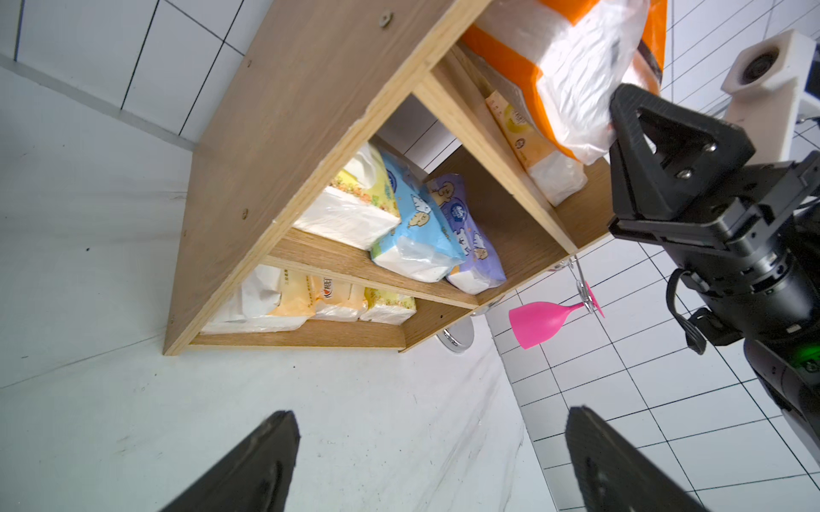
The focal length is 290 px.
<question>Which way and how far, on each of its three axes, should the hand travel to reach the peach pack?
A) 11.6 cm to the left, 4.8 cm up and 26.1 cm forward
B) 11.6 cm to the right, 4.8 cm down and 26.1 cm forward
C) 11.6 cm to the right, 4.8 cm up and 26.1 cm forward
D) 11.6 cm to the left, 4.8 cm down and 26.1 cm forward</question>
<answer>C</answer>
